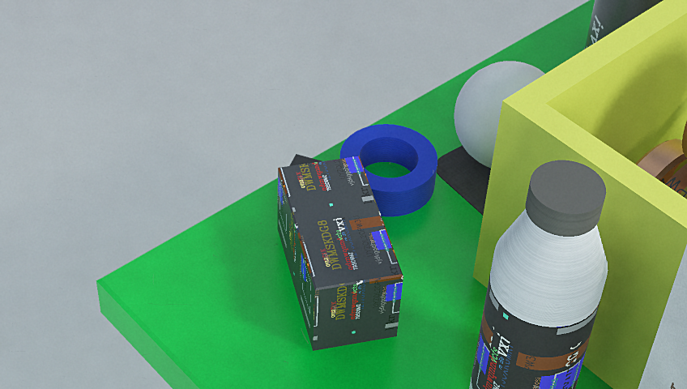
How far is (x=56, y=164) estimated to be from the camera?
5.146 ft

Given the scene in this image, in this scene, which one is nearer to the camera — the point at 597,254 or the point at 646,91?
the point at 597,254

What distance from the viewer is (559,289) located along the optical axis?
0.52 m

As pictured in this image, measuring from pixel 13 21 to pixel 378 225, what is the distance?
124.9cm

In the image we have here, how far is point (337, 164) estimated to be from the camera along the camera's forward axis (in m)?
0.66

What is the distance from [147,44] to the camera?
1.74m

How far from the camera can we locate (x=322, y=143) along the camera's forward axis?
5.291ft

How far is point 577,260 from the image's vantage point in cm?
51.8

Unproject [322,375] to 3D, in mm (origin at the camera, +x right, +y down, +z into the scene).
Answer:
(-10, 87, 620)

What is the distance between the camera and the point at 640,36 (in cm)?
61.9

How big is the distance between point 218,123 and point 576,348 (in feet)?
3.67

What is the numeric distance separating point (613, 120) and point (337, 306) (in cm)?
16.8

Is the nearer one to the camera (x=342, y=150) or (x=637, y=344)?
(x=637, y=344)

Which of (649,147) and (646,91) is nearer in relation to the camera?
(646,91)

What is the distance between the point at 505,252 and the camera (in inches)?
21.01

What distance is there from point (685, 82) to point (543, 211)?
0.21m

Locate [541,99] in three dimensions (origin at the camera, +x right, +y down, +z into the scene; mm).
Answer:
(89, -43, 583)
